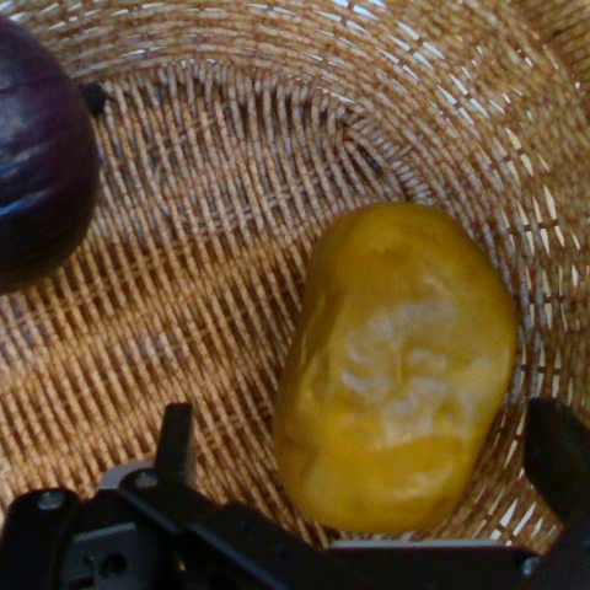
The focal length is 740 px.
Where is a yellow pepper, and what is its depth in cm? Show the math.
Position in the image: (397, 374)
Edge pixels: (358, 530), (437, 210)
Size in the image = sqrt((437 - 358)^2 + (530 - 210)^2) = 330 px
Physical size: about 8.9 cm
Depth = focal length * physical size / size in the image = 740 * 8.9 / 330 = 20.0 cm
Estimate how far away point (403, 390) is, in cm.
19.0
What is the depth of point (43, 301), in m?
0.248
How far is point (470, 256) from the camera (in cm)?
19.7
